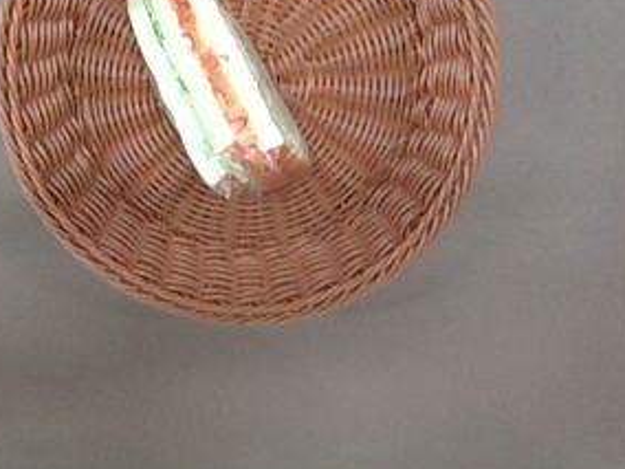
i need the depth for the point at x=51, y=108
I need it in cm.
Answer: 51.8 cm.
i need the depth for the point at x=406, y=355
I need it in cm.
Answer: 60.6 cm.
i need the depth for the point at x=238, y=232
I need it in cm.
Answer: 56.2 cm.
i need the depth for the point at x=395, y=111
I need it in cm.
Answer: 54.6 cm.
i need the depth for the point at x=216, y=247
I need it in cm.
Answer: 56.2 cm.
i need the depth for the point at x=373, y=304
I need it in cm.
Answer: 59.4 cm.
